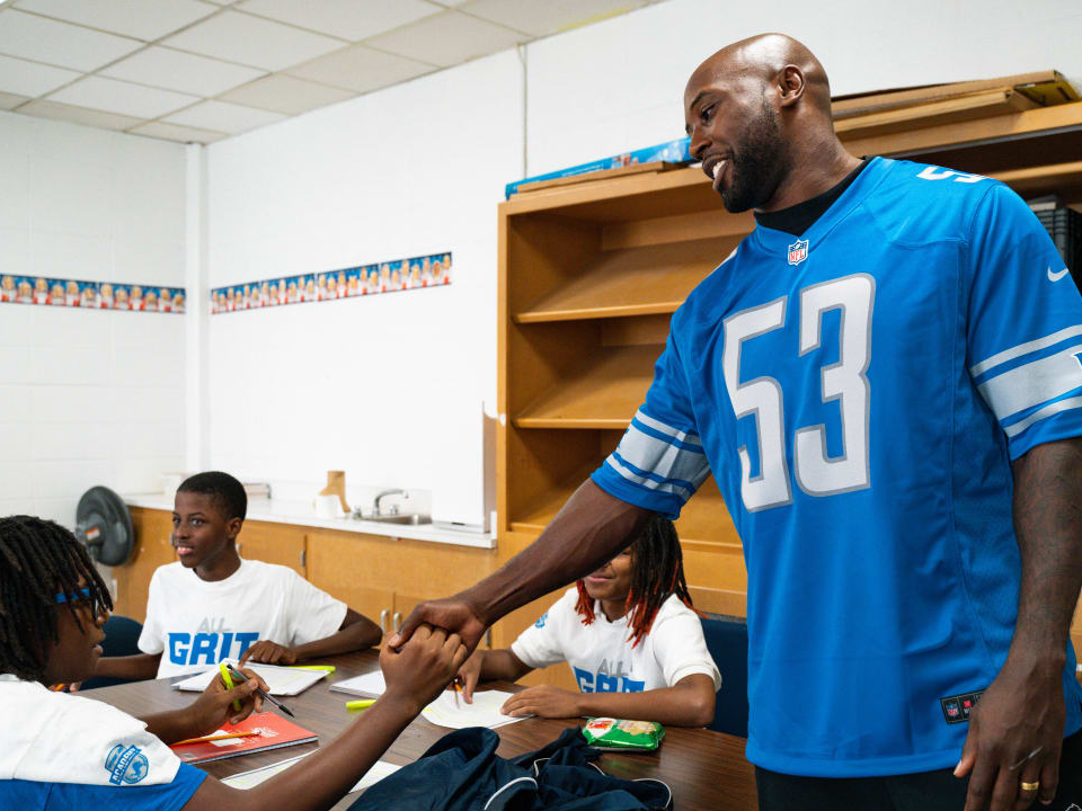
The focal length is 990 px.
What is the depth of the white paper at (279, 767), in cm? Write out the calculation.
Endpoints: (233, 774), (384, 778)
Real size ≈ 24.0 cm
Size in the image = √((384 - 233)² + (778 - 774)²) = 151 px
Depth = focal length × real size / size in the image = 990 × 24.0 / 151 = 157.4 cm
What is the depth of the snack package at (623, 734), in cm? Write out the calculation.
Endpoints: (581, 730), (663, 738)
Real size ≈ 14.0 cm
Size in the image = √((663 - 581)² + (738 - 730)²) = 82 px
Depth = focal length × real size / size in the image = 990 × 14.0 / 82 = 169.0 cm
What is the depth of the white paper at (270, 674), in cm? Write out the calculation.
Endpoints: (172, 686), (334, 666)
Real size ≈ 35.8 cm
Size in the image = √((334 - 172)² + (686 - 666)²) = 163 px
Depth = focal length × real size / size in the image = 990 × 35.8 / 163 = 217.4 cm
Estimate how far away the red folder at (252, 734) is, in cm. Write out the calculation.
Endpoints: (173, 752), (303, 728)
Real size ≈ 23.4 cm
Size in the image = √((303 - 173)² + (752 - 728)²) = 132 px
Depth = focal length × real size / size in the image = 990 × 23.4 / 132 = 175.5 cm
